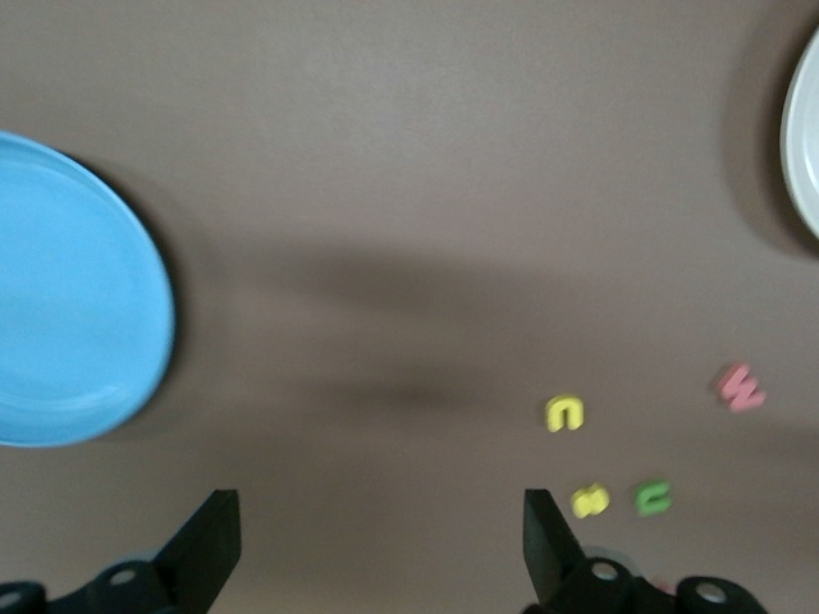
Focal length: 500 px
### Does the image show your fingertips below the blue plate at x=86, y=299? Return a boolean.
true

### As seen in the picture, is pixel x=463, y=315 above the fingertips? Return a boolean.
true

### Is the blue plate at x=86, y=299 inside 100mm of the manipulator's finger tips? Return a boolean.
false

